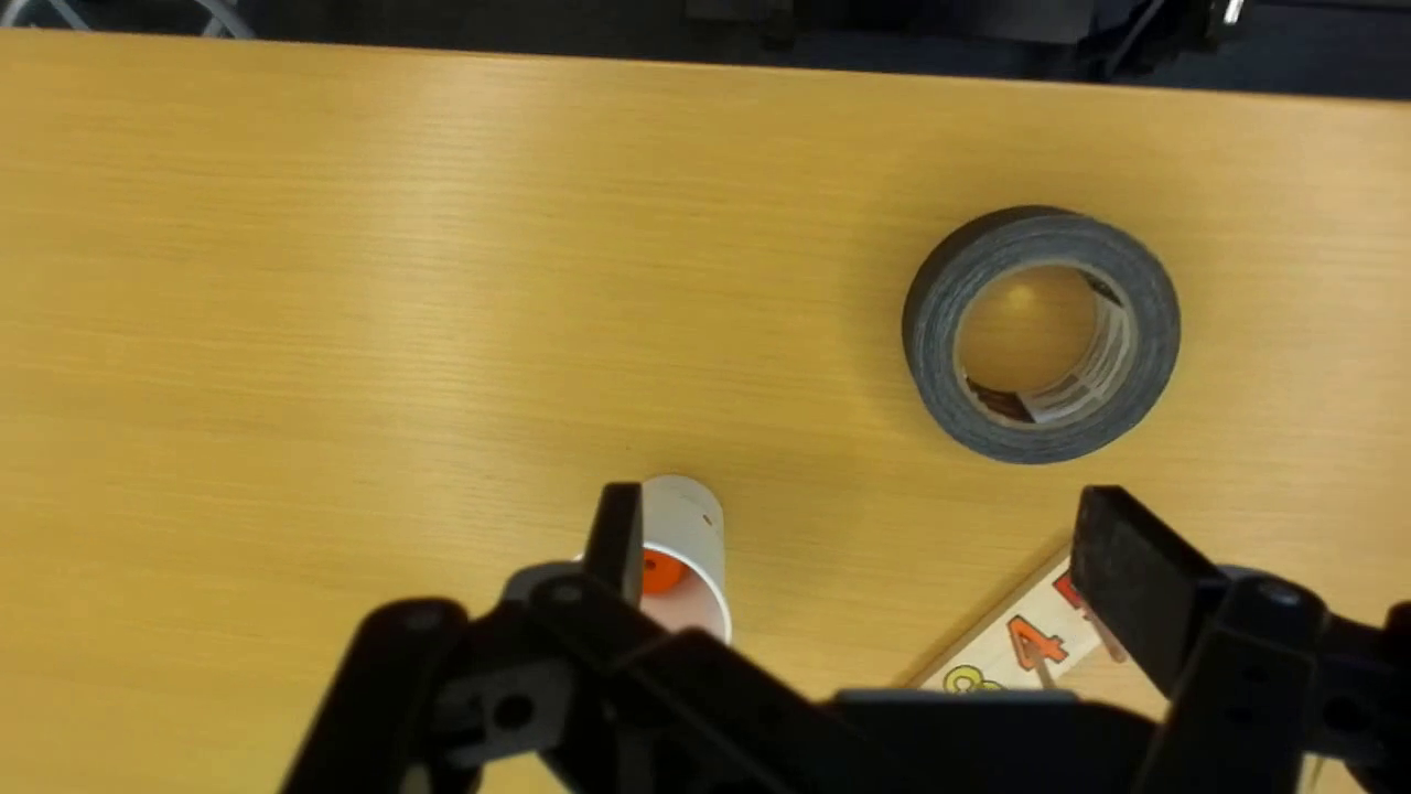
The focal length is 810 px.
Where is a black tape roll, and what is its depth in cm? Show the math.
Location: (1045, 426)
Edge pixels: (903, 335), (1178, 335)
Size in the image = 1178 − 903 = 275 px
Physical size ≈ 12.4 cm
Distance = focal length × physical size ÷ size in the image = 810 × 12.4 ÷ 275 = 36.5 cm
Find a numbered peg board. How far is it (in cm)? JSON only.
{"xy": [1036, 624], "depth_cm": 47.2}
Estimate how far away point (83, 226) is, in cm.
47.3
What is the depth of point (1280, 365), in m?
0.419
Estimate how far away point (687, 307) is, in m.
0.447
